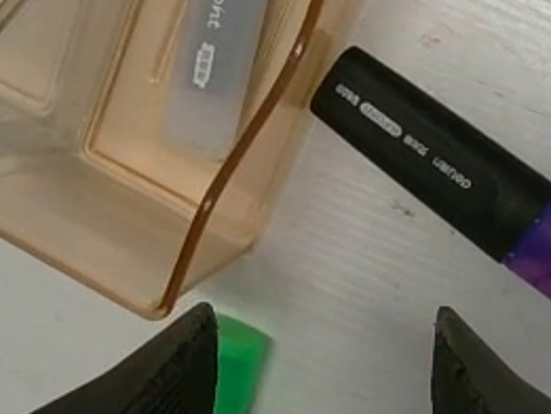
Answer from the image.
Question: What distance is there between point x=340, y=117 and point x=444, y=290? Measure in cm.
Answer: 6.1

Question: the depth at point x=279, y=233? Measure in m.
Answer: 0.266

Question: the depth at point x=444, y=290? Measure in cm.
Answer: 25.0

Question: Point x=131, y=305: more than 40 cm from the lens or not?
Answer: No

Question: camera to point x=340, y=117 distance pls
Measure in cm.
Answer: 24.2

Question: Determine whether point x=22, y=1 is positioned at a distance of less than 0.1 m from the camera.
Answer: No

